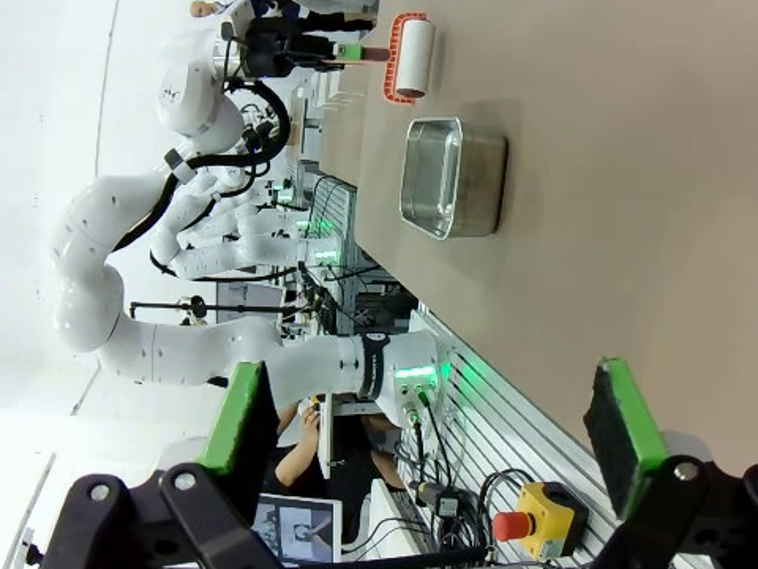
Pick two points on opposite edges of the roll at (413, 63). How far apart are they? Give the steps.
Physical size ≈ 11.1 cm
Opposite edges: (409, 97), (419, 19)
Size in the image = √((419 − 409)² + (97 − 19)²) = 79 px
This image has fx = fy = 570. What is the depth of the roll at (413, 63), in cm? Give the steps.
Depth = focal length × physical size / size in the image = 570 × 11.1 / 79 = 80.1 cm
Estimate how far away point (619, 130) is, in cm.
41.3
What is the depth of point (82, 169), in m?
3.61
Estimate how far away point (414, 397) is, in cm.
104.1
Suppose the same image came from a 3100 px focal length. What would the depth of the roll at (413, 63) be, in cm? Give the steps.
Depth = focal length × physical size / size in the image = 3100 × 11.1 / 79 = 435.6 cm
